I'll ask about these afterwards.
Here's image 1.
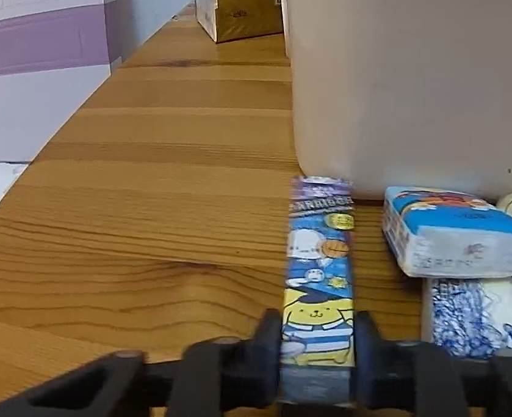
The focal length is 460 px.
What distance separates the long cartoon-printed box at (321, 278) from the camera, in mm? ~150 mm
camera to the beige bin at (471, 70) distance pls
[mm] ~160 mm
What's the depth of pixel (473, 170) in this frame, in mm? ~196 mm
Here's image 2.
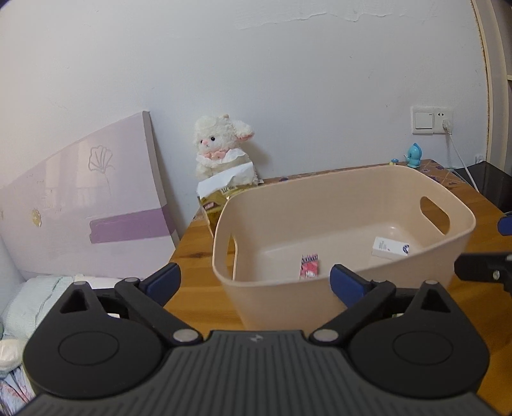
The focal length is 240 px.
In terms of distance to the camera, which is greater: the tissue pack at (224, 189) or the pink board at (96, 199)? the pink board
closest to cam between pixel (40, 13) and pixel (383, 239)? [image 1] pixel (383, 239)
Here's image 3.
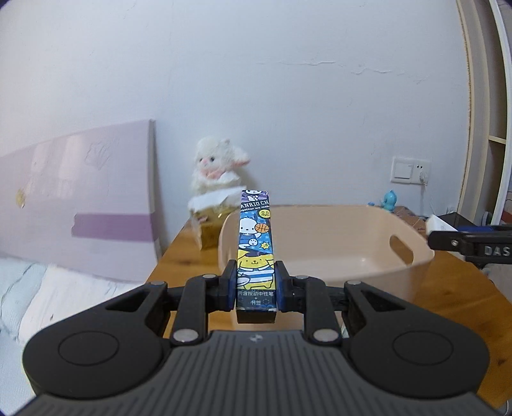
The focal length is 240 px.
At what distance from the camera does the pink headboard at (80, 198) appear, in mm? ~697 mm
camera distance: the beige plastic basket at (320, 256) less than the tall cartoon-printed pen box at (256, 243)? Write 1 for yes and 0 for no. 0
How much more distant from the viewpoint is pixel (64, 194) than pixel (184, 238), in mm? ~122 mm
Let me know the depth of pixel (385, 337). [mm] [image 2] ~54 mm
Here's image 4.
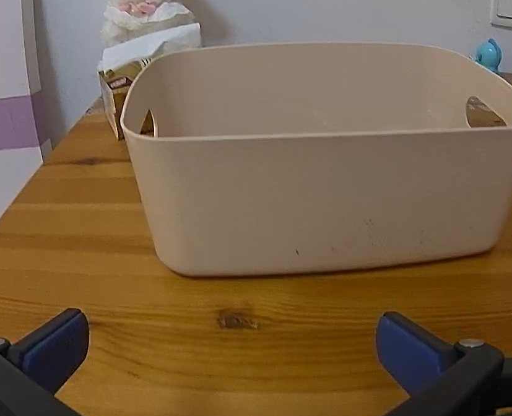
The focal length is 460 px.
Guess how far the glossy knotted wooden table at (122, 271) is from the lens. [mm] ~346 mm
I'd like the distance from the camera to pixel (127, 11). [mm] ~606 mm
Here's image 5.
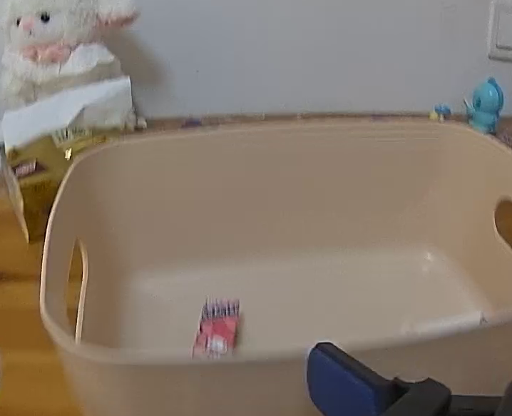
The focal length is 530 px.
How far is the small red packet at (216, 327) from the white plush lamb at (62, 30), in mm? ~366 mm
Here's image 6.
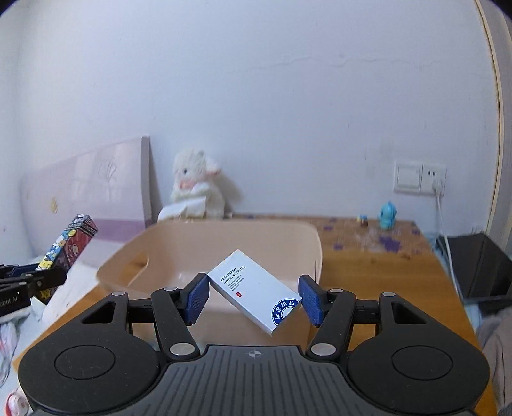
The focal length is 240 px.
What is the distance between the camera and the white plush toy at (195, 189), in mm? ~647 mm
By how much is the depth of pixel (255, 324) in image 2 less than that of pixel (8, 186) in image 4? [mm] 543 mm
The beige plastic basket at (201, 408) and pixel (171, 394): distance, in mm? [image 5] ~17 mm
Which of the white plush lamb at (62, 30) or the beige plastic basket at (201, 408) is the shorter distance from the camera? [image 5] the beige plastic basket
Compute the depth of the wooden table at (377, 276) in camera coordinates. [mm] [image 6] ~411 mm
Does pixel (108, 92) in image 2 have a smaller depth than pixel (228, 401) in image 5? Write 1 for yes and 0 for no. 0
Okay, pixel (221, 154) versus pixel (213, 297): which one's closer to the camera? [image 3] pixel (213, 297)
